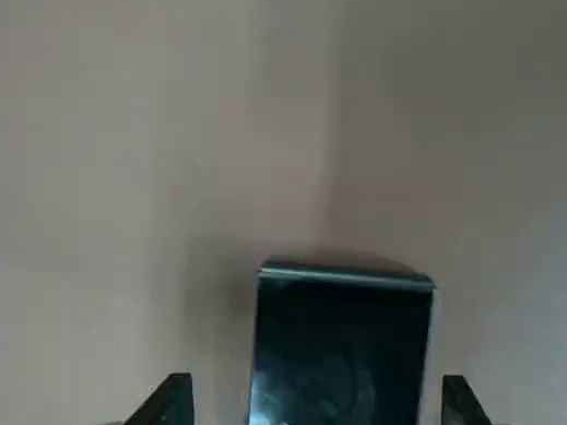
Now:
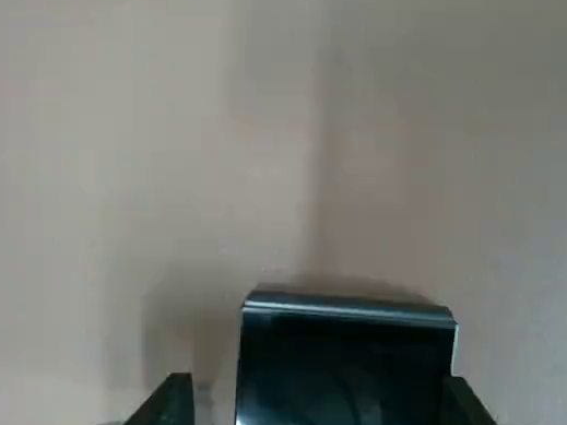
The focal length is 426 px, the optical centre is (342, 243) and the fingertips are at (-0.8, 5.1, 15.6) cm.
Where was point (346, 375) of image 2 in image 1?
[345, 333]
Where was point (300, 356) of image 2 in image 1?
[310, 313]
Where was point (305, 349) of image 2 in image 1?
[314, 307]
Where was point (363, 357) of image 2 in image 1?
[361, 315]
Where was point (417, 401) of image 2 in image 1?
[405, 353]
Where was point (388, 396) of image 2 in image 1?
[379, 352]
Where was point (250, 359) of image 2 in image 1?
[265, 320]
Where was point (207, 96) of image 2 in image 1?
[233, 92]
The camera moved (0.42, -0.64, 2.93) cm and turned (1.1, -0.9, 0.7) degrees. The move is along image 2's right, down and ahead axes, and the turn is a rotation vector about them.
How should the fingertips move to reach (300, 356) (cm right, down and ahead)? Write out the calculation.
Same point in image 1: (310, 313)
Lens distortion: small
With the camera's turn undone = (310, 313) rotated by (-1.1, 0.9, -0.7) degrees = (318, 322)
Disparity in y = 322 - 356 = -34 px
Pixels from centre = 322 - 243 = 79 px
Depth = (focal length × move down - pixels from centre × move ahead) / disparity = (426 × (-0.64) - 79 × 2.93) / (-34) = (-272.64 - 231.47) / (-34) = -504.11 / (-34) = 14.8 cm
Right of the camera = (x - centre x) × depth / focal length = (300 - 342) × 14.8 / 426 = -1.5 cm
Down from the camera = (y - centre y) × depth / focal length = (356 - 243) × 14.8 / 426 = 3.9 cm
From the fingertips = (right, down, depth) - fingertips = (-1.5, 3.9, 14.8) - (-0.8, 5.1, 15.6) = (-0.7, -1.2, -0.8) cm
Would the fingertips close on that exact spot? maybe
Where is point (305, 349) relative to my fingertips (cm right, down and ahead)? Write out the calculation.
Same point in image 1: (314, 307)
Lens distortion: small
With the camera's turn undone = (314, 307) rotated by (-1.1, 0.9, -0.7) degrees = (321, 316)
Disparity in y = 316 - 349 = -33 px
Pixels from centre = 316 - 243 = 73 px
Depth = (focal length × move down - pixels from centre × move ahead) / disparity = (426 × (-0.64) - 73 × 2.93) / (-33) = (-272.64 - 213.89) / (-33) = -486.53 / (-33) = 14.7 cm
Right of the camera = (x - centre x) × depth / focal length = (305 - 342) × 14.7 / 426 = -1.3 cm
Down from the camera = (y - centre y) × depth / focal length = (349 - 243) × 14.7 / 426 = 3.7 cm
From the fingertips = (right, down, depth) - fingertips = (-1.3, 3.7, 14.7) - (-0.8, 5.1, 15.6) = (-0.5, -1.4, -0.9) cm
Would the fingertips close on that exact spot? maybe
